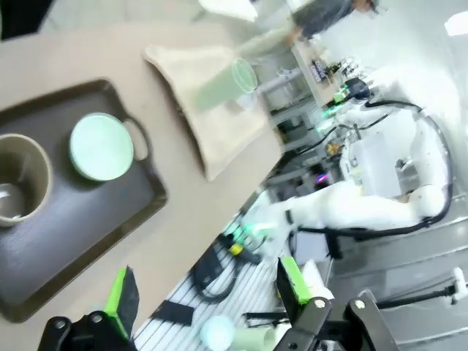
To centre the mint-green bowl at pixel (101, 145) in the photo, should the mint-green bowl at pixel (101, 145) be slid left or right, as seen from the camera?
(1) left
(2) right
Answer: (2) right
Ignoring the half of the frame that the part of the tray at pixel (86, 215) is in, which half remains to look at, right or left?
(1) left
(2) right
Answer: (2) right
